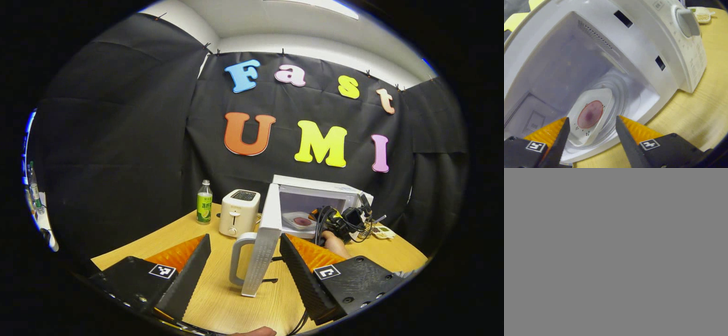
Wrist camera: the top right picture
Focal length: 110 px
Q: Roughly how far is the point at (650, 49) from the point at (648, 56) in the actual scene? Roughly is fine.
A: 1 cm or so.
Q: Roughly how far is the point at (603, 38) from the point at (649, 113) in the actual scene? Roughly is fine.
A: 14 cm or so.
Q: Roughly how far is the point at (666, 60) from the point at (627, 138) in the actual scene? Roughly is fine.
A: 12 cm or so.
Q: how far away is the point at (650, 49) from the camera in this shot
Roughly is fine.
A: The depth is 12 cm.
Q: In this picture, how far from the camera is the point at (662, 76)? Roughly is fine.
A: Depth: 14 cm.
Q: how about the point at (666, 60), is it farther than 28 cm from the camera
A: No.
